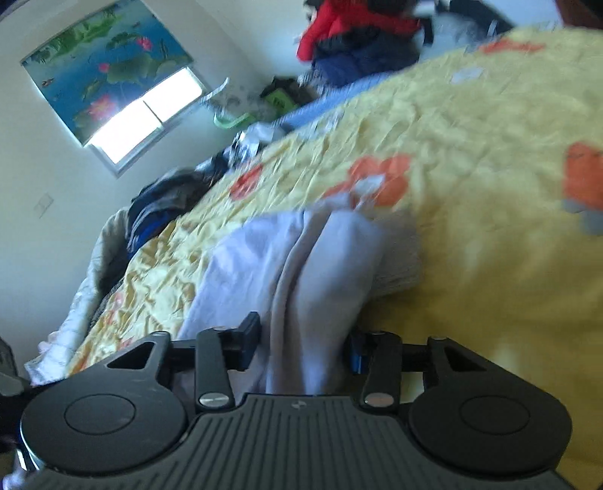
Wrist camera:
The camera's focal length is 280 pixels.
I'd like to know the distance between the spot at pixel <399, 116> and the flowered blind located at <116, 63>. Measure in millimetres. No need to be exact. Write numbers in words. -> two thousand four hundred four millimetres
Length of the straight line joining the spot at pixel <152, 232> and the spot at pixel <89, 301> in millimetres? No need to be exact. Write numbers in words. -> four hundred sixty-two millimetres
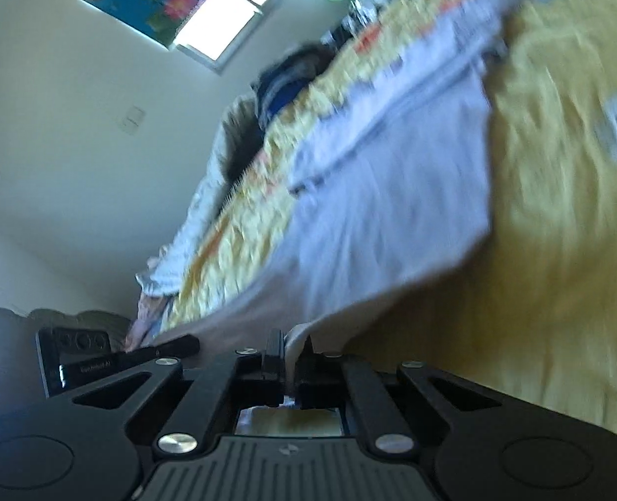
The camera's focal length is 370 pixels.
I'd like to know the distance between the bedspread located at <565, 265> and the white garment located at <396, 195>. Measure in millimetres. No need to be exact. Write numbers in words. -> one hundred seventy-five millimetres
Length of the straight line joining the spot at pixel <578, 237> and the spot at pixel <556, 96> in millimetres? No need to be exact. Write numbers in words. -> one hundred twelve millimetres
